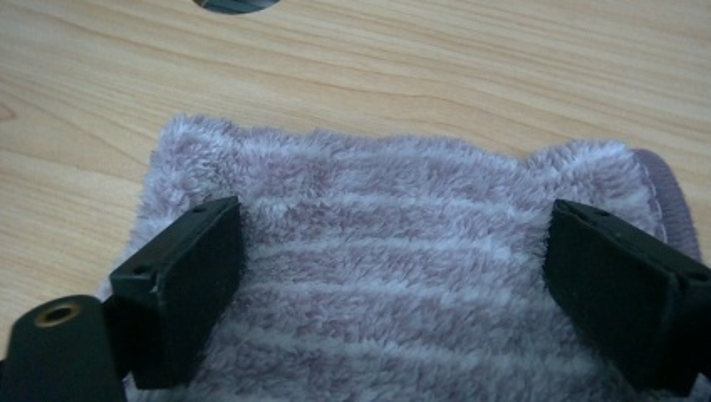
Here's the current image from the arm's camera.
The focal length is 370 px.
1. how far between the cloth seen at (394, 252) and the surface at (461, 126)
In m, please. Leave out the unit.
0.067
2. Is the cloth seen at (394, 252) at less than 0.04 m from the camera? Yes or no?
no
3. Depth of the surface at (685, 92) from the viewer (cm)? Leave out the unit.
15.1
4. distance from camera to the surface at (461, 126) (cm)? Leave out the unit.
13.9
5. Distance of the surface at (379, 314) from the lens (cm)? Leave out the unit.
8.9
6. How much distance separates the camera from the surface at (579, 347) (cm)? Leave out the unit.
8.7
